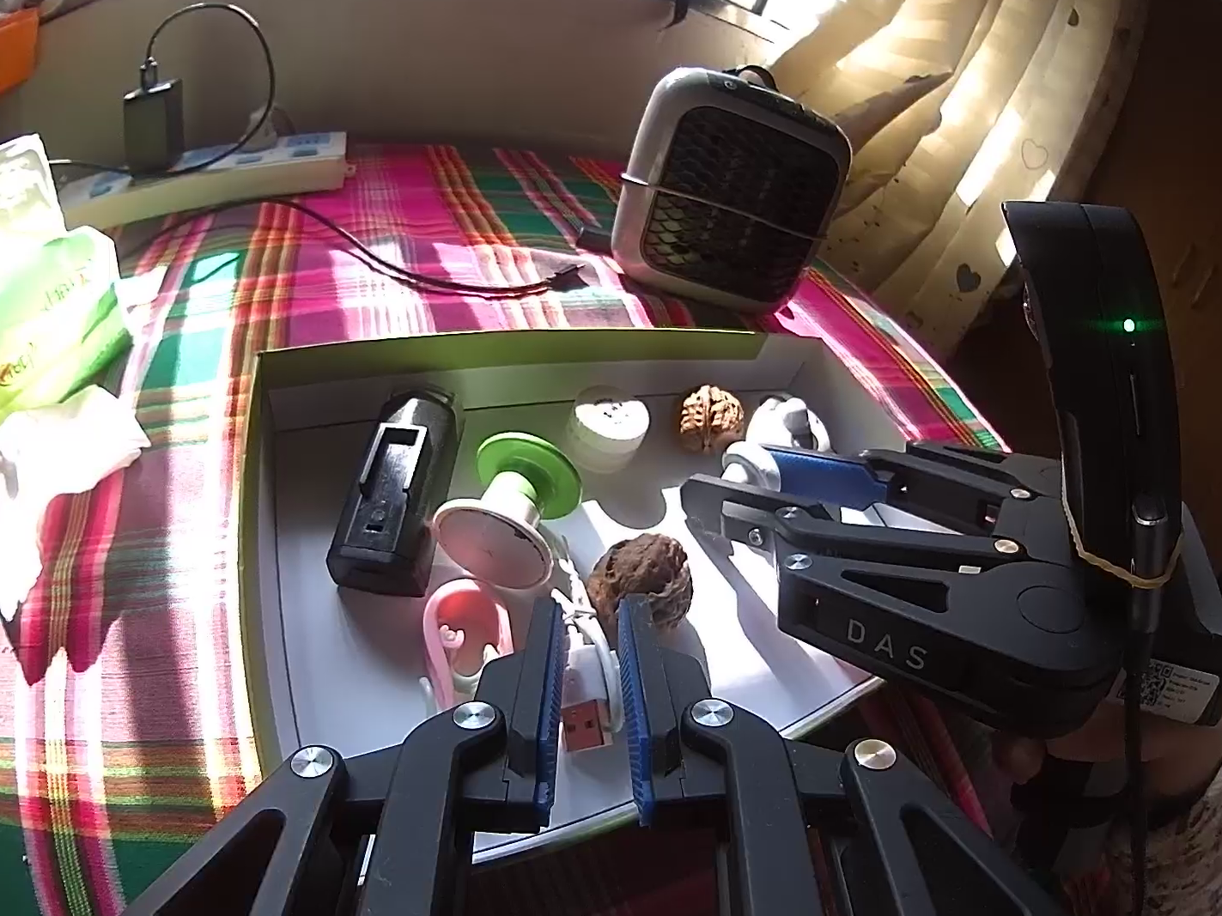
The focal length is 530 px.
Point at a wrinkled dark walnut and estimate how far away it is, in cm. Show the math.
Location: (647, 564)
Edges: (591, 601), (689, 572)
Apparent size = √((689 − 591)² + (601 − 572)²) = 102 px
Physical size ≈ 2.8 cm
Depth = focal length × physical size / apparent size = 530 × 2.8 / 102 = 14.5 cm
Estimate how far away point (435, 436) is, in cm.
15.1
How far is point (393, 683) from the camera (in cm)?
12.2
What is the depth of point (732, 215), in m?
0.247
